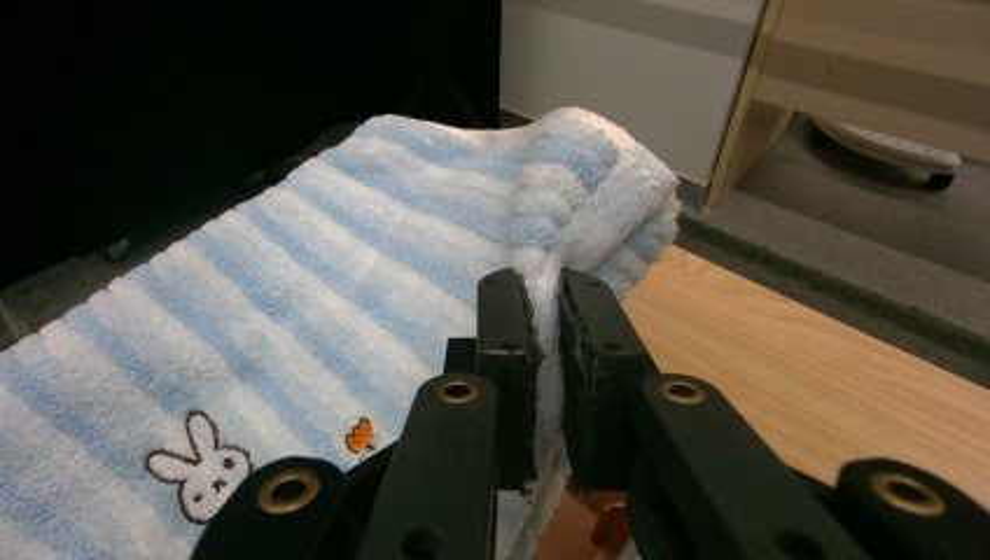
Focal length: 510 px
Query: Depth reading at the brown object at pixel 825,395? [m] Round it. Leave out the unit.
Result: 0.30
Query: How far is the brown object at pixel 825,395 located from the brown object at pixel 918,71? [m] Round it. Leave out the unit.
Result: 1.01
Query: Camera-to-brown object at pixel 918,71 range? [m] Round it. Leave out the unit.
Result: 0.96
